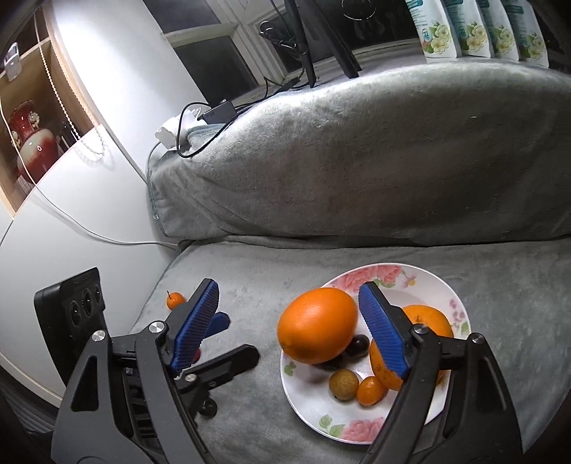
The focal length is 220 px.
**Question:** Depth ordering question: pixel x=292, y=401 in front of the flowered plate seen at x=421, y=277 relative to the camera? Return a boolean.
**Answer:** true

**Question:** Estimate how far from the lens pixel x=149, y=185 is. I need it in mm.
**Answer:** around 427 millimeters

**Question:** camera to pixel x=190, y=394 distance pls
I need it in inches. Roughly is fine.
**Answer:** around 4 inches

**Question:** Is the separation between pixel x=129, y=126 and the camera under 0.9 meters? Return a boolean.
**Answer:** true

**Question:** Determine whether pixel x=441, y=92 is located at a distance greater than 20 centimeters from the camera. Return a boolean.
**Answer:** false

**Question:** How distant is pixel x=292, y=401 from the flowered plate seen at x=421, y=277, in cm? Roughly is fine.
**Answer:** around 17 centimeters

